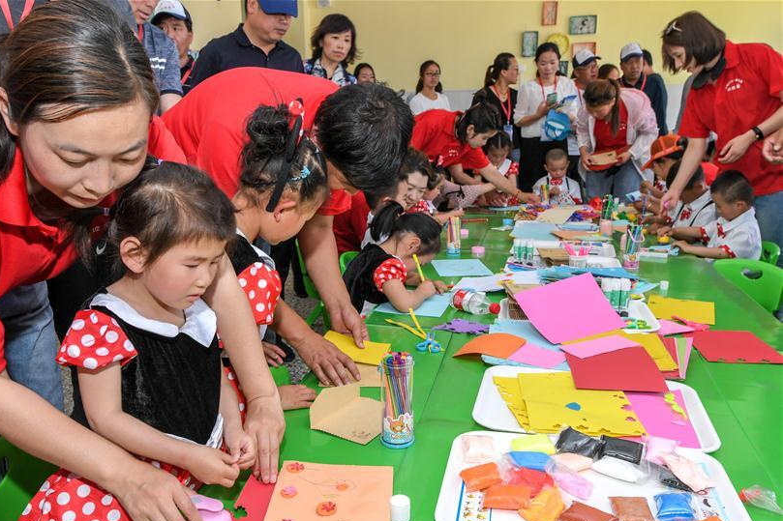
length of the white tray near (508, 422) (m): 0.42
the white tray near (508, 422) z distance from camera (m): 1.56
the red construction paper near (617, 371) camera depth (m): 1.71
